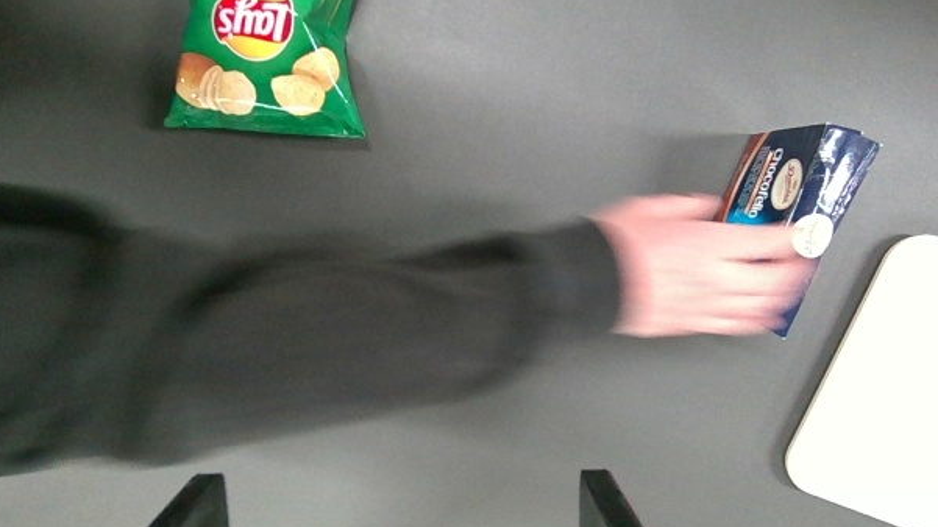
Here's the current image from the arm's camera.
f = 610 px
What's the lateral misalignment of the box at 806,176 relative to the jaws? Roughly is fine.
It's 24 centimetres to the right.
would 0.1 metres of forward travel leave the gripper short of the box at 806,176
Yes.
